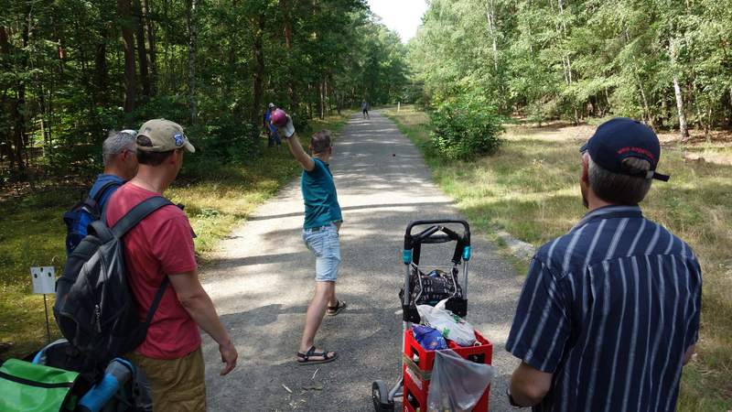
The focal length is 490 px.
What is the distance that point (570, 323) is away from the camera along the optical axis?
65.2 inches

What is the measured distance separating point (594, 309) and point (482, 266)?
5.33 m

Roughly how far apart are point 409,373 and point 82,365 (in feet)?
6.17

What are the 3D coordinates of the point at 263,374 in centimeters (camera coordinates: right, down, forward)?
(-90, 147, 433)

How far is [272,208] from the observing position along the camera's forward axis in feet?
36.9

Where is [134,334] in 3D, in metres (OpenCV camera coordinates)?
(-1.14, 0.63, 2.42)

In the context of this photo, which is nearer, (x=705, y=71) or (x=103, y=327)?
(x=103, y=327)

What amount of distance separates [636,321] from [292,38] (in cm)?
2191

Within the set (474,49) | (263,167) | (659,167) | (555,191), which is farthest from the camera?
(474,49)

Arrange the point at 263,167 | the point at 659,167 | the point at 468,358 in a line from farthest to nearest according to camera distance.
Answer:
1. the point at 263,167
2. the point at 659,167
3. the point at 468,358

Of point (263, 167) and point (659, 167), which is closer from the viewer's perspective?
point (659, 167)

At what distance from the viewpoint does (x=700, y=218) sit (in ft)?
27.3

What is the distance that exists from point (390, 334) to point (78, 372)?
121 inches

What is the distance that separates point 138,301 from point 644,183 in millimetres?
2277

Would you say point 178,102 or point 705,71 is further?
point 705,71

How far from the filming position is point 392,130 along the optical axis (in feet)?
105

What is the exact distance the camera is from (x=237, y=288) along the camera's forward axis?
6.43 m

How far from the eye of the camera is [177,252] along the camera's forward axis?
92.7 inches

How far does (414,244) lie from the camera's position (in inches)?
144

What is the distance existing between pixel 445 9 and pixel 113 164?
3679cm

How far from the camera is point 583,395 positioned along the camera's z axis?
1706mm

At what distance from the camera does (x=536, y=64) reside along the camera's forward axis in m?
28.7

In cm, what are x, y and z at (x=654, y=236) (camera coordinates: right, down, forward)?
(97, 10, 166)
